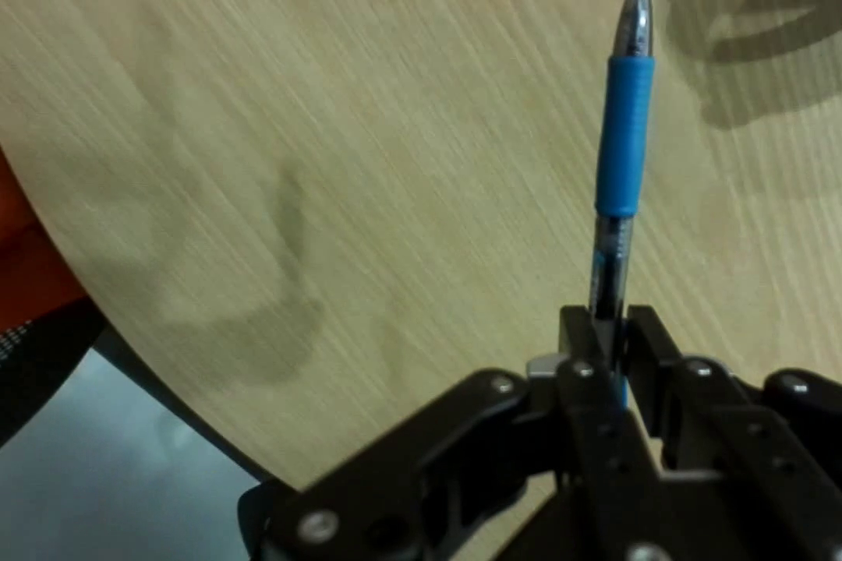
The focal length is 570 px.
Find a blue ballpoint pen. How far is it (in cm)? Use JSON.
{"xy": [631, 63], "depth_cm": 13.8}
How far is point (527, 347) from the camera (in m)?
0.39
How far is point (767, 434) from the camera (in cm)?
9.7
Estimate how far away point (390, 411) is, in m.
0.43
